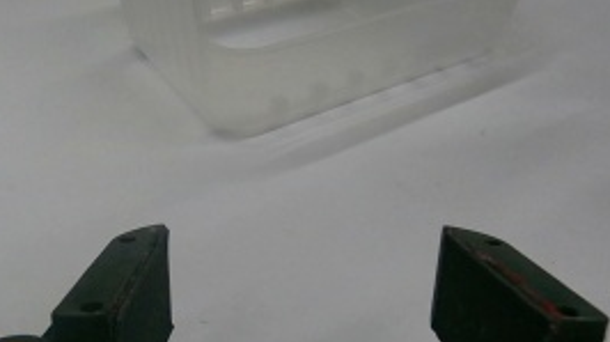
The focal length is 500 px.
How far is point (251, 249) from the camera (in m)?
0.207
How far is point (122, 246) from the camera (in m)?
0.090
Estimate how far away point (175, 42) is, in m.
0.242
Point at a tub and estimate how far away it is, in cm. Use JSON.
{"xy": [319, 40], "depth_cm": 23.2}
